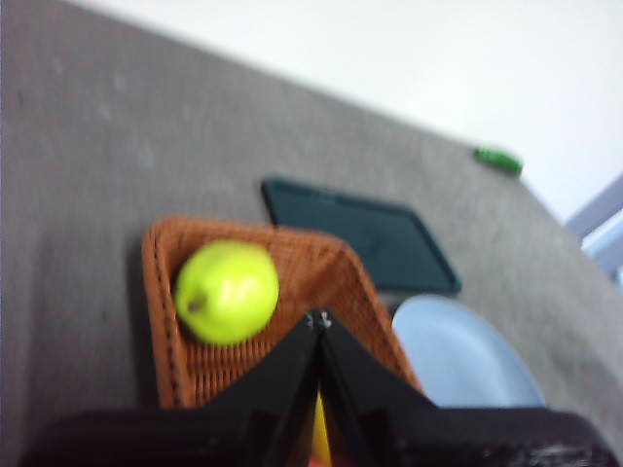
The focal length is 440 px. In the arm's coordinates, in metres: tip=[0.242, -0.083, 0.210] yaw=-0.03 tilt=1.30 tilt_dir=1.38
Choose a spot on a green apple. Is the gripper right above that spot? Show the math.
Green apple: at (228, 282)
Where the gripper would land: below the image
Error right in the image ≈ -0.003 m
Error up in the image ≈ 0.122 m
Image right, in the arm's axes = (cos(yaw), sin(yaw)) = (cos(-0.03), sin(-0.03)) = (1.000, -0.030)
Image up, in the arm's axes = (-sin(yaw), cos(yaw)) = (0.030, 1.000)
Move = error right × image right + error up × image up = -0.003 × (1.000, -0.030) + 0.122 × (0.030, 1.000) = (0.001, 0.122) m
New position = tip + move = (0.242, -0.083) + (0.001, 0.122) = (0.243, 0.039) m
Length of the move = √(0.001² + 0.122²) = 0.122 m
Lined up (within 0.02 m)? 0.122 ≥ 0.02, so no
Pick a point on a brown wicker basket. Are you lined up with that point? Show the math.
Brown wicker basket: at (321, 271)
Where the gripper would land: below the image
Error right in the image ≈ 0.092 m
Error up in the image ≈ 0.220 m
Image right, in the arm's axes = (cos(yaw), sin(yaw)) = (cos(-0.03), sin(-0.03)) = (1.000, -0.030)
Image up, in the arm's axes = (-sin(yaw), cos(yaw)) = (0.030, 1.000)
Move = error right × image right + error up × image up = 0.092 × (1.000, -0.030) + 0.220 × (0.030, 1.000) = (0.099, 0.217) m
New position = tip + move = (0.242, -0.083) + (0.099, 0.217) = (0.341, 0.134) m
Length of the move = √(0.099² + 0.217²) = 0.239 m
Lined up (within 0.02 m)? 0.239 ≥ 0.02, so no
